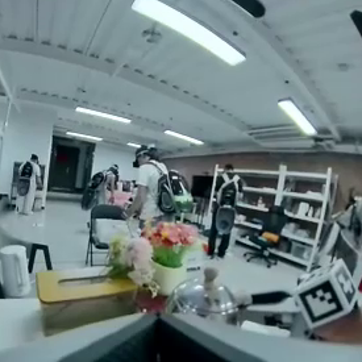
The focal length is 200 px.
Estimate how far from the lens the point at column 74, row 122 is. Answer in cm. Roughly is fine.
442 cm

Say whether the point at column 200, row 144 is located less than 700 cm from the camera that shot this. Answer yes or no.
yes

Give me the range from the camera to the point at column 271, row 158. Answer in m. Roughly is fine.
4.83 m

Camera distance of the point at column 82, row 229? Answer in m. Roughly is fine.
3.45 m

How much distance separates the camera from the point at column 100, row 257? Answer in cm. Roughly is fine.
232 cm

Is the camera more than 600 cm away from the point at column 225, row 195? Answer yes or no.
no

